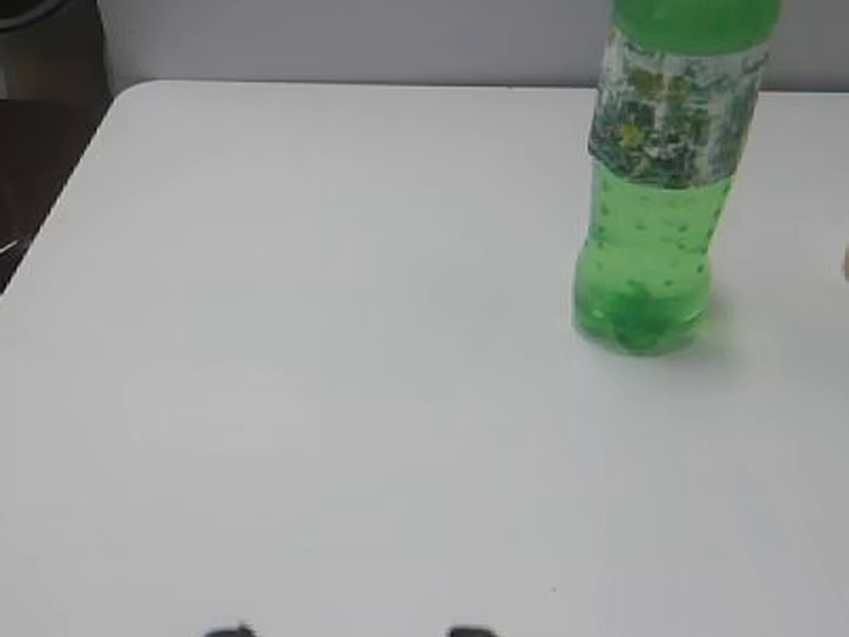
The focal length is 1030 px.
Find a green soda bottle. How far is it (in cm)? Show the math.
Position in the image: (696, 17)
Endpoints: (590, 133), (739, 161)
Span in the image = √((739 - 590)² + (161 - 133)²) = 152 px
True span ≈ 5.8 cm
Distance = focal length × true span / span in the image = 1030 × 5.8 / 152 = 39.3 cm
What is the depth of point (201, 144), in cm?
61.9
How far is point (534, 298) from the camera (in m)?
0.51
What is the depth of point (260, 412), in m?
0.47
